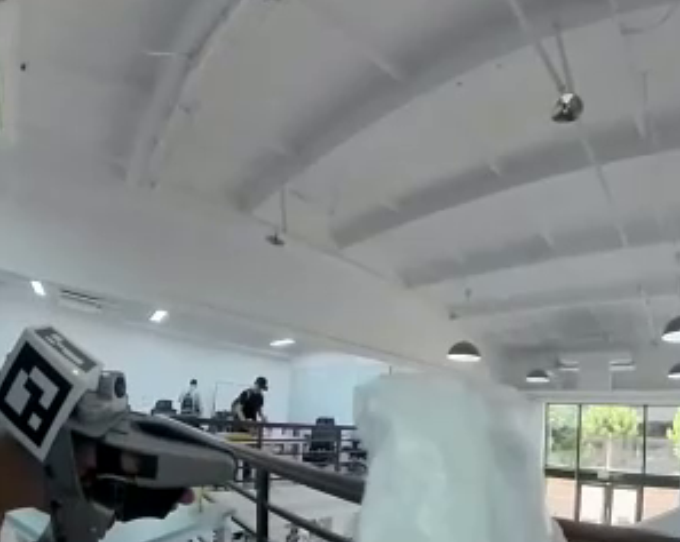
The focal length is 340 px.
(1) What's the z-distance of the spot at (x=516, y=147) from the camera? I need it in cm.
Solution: 300.6 cm
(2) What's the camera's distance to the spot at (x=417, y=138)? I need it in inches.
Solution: 128.3 in
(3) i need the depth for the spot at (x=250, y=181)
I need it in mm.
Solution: 4309 mm
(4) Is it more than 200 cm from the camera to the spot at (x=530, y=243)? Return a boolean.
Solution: true
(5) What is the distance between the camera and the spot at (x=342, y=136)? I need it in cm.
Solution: 314.8 cm
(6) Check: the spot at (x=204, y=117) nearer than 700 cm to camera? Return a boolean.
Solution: true
